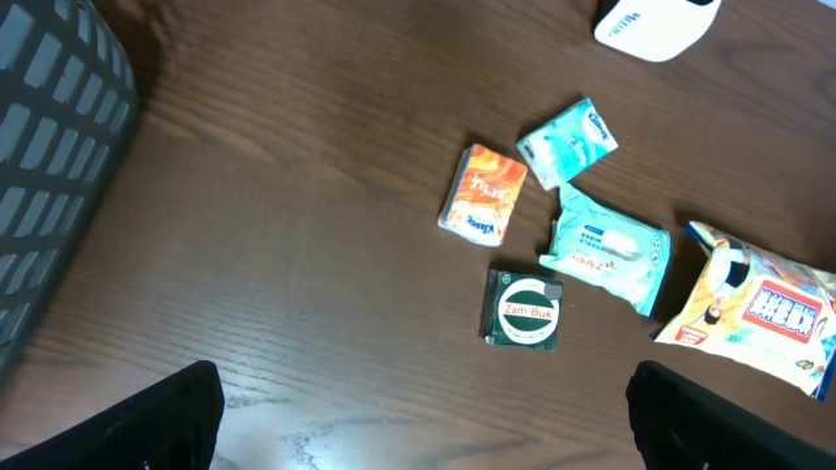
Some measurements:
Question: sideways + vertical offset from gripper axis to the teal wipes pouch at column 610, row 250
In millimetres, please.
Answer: Shift 165mm right and 102mm down.

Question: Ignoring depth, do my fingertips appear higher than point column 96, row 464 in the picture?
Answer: Yes.

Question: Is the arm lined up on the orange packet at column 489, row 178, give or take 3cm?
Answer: no

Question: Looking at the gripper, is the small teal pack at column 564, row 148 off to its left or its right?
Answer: Right, judging by the image.

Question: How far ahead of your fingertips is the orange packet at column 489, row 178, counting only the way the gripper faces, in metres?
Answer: Estimated 0.266m.

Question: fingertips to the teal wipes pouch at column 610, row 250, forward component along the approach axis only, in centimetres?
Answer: 25.7cm more.

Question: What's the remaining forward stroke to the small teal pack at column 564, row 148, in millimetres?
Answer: The small teal pack at column 564, row 148: 293mm.

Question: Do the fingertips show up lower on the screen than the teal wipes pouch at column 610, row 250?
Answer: Yes.

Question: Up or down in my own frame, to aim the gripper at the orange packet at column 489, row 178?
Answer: Move down.

